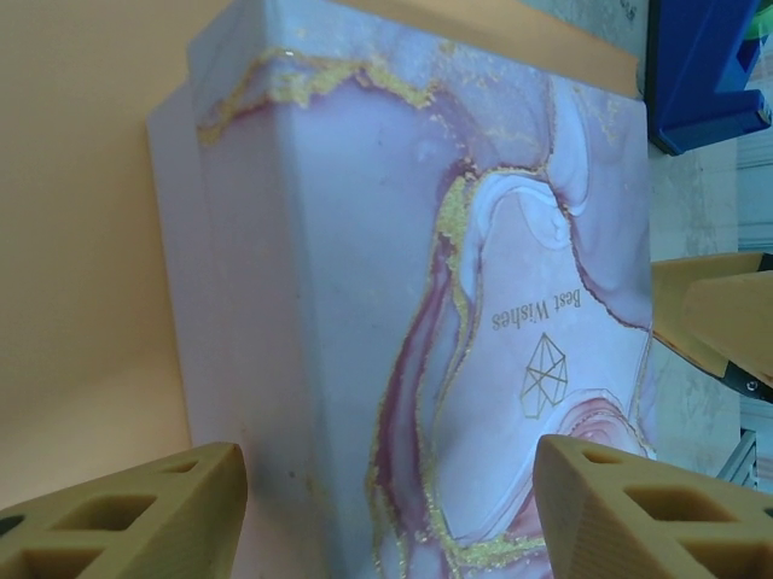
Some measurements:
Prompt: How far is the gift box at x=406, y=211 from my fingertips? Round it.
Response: The distance separating the gift box at x=406, y=211 from the fingertips is 5 cm.

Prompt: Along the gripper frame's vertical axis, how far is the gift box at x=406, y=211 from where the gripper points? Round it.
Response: For the arm to point straight at the gift box at x=406, y=211, its up/down shift in gripper coordinates is 5 cm up.

